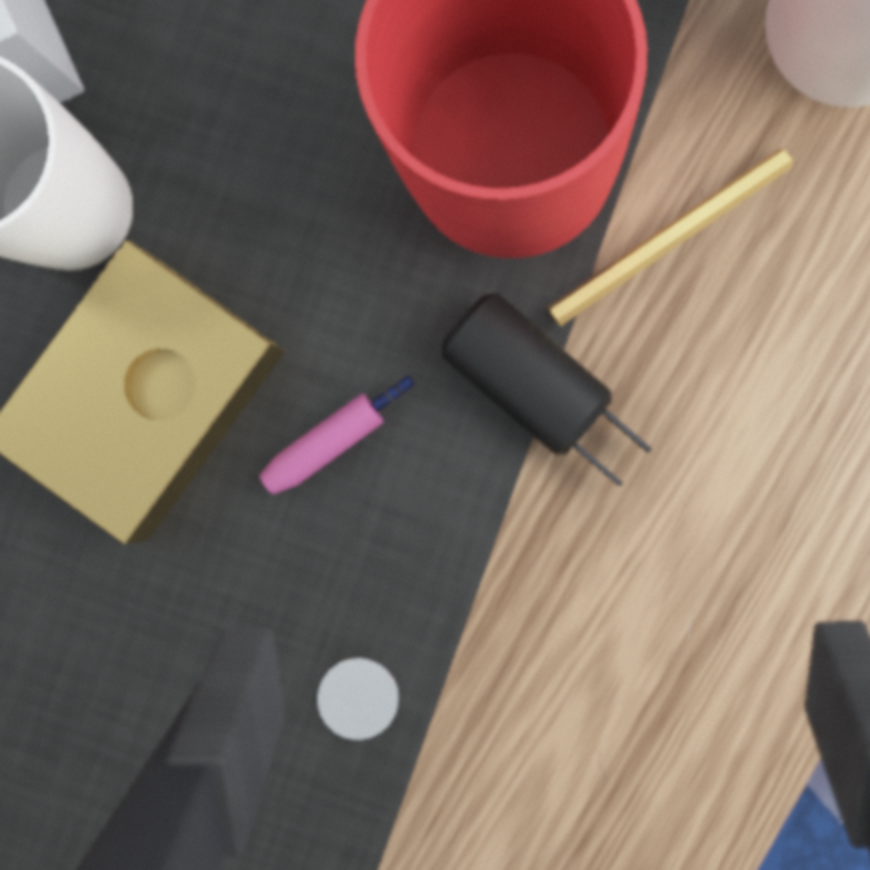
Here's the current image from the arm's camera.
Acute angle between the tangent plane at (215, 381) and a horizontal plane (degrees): 0 deg
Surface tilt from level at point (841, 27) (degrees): 89 deg
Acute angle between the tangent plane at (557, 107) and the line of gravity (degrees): 90 deg
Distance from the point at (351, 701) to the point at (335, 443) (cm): 7.5 centimetres
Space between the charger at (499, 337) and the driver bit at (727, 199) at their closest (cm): 0.6 centimetres
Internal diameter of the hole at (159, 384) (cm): 2.0 centimetres
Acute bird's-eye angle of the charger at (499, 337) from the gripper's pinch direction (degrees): 42 deg
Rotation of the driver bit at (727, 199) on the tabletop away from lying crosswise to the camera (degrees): 34 deg
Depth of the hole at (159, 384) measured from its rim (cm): 0.5 centimetres
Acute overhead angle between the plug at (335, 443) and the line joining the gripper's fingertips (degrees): 35 deg
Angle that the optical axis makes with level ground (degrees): 83 deg
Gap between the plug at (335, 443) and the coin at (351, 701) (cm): 5.3 centimetres
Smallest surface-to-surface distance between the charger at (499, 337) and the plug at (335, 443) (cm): 1.1 centimetres
